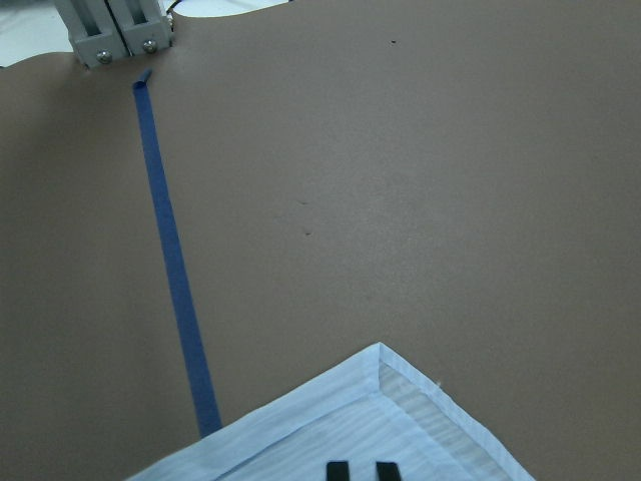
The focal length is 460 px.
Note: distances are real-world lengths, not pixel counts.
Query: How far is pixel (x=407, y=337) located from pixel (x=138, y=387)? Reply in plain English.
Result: roughly 130 mm
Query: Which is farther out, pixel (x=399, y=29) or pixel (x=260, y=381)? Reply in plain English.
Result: Pixel (x=399, y=29), it's more distant.
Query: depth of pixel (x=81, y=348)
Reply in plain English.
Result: Somewhere near 231 mm.
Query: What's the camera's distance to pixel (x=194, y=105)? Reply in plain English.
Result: Looks like 318 mm.
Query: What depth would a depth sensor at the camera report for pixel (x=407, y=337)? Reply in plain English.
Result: It's roughly 226 mm from the lens.
